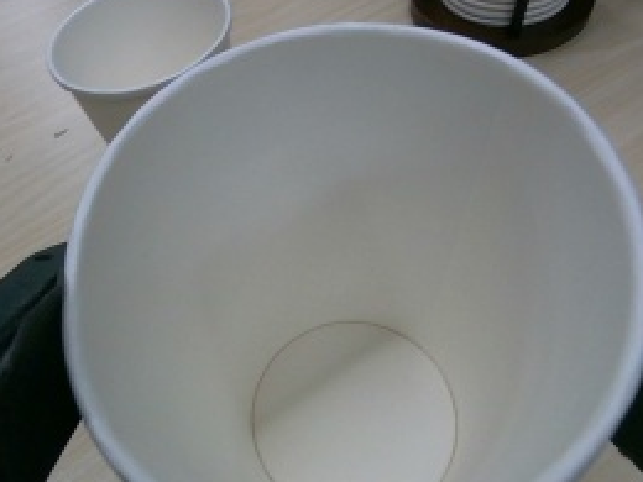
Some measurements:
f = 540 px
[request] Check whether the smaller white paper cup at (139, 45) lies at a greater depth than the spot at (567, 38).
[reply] no
